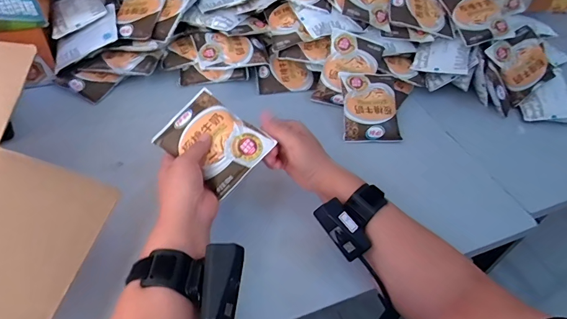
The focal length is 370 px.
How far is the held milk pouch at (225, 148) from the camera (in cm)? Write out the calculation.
Opposite edges: (179, 111), (250, 171)
Physical span ≈ 11.7 cm
Span in pixels = √((250 − 179)² + (171 − 111)²) = 93 px
Distance = focal length × physical span / span in pixels = 370 × 11.7 / 93 = 46.5 cm
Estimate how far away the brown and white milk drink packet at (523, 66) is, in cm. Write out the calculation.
Opposite edges: (495, 41), (526, 97)
Physical span ≈ 11.7 cm
Span in pixels = √((526 − 495)² + (97 − 41)²) = 64 px
Distance = focal length × physical span / span in pixels = 370 × 11.7 / 64 = 67.6 cm
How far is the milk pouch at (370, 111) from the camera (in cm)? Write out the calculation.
Opposite edges: (370, 74), (370, 141)
Physical span ≈ 11.4 cm
Span in pixels = 141 − 74 = 67 px
Distance = focal length × physical span / span in pixels = 370 × 11.4 / 67 = 63.0 cm
